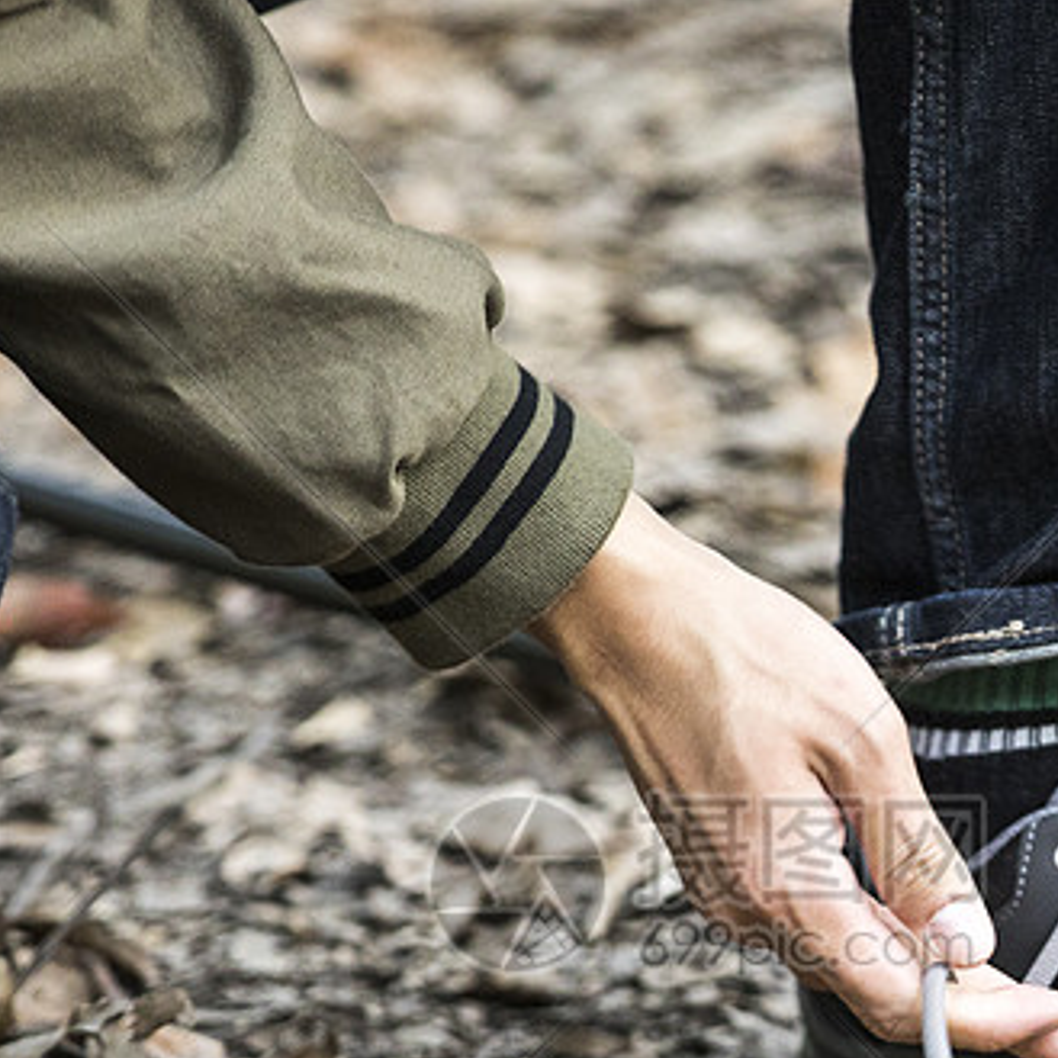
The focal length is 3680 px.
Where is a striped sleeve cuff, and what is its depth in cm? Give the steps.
Location: (493, 522)
Opposite edges: (397, 638), (586, 416)
Size in the image = sqrt((586 - 397)^2 + (638 - 416)^2) = 292 px
Physical size: about 8.2 cm
Distance = focal length * physical size / size in the image = 3680 * 8.2 / 292 = 103.3 cm
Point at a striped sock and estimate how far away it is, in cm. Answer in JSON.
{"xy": [1021, 734], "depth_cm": 117.2}
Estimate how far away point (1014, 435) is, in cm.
114.4
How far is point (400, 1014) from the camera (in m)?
1.371
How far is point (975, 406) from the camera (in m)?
1.148
